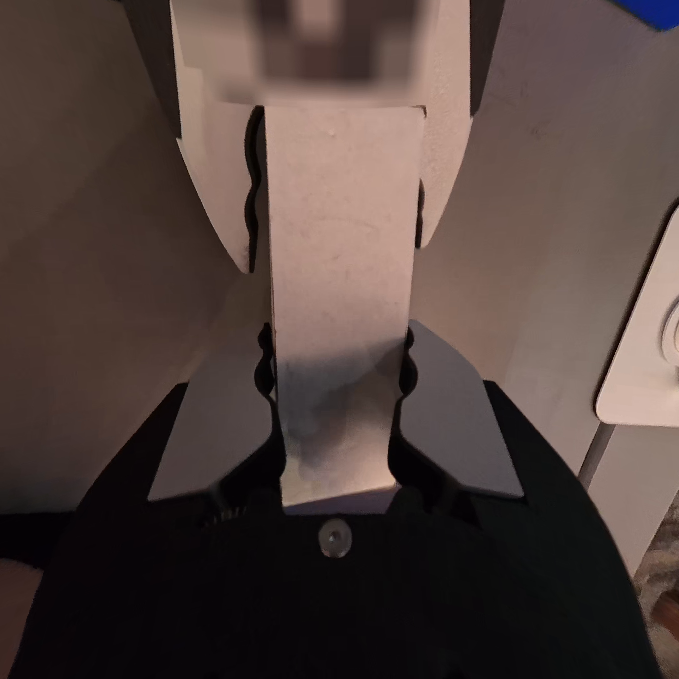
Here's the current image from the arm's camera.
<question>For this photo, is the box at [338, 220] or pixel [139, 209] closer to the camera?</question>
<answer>the box at [338, 220]</answer>
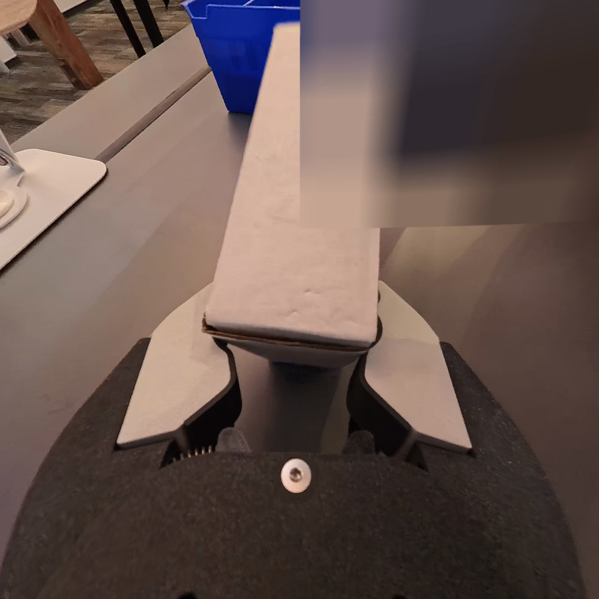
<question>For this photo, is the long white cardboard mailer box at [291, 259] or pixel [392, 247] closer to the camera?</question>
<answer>the long white cardboard mailer box at [291, 259]</answer>
